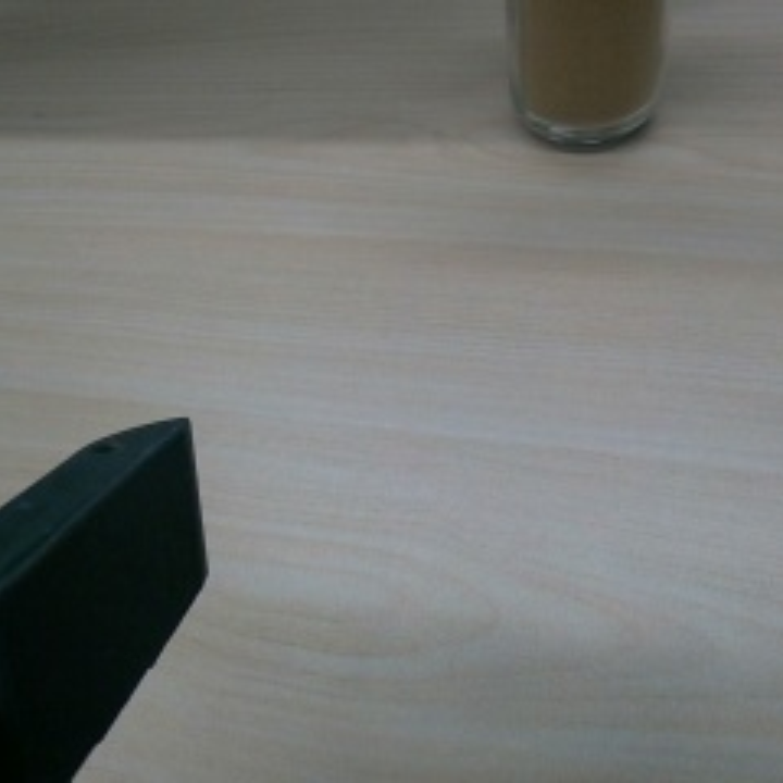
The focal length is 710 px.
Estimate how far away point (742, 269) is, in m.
0.208
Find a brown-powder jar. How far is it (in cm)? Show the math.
Pixel: (585, 40)
Opposite edges: (513, 73), (660, 73)
Size in pixels = 660 - 513 = 147 px
True size: about 5.1 cm
Distance = focal length * true size / size in pixels = 710 * 5.1 / 147 = 24.6 cm
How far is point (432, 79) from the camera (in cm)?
30.1
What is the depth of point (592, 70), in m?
0.234
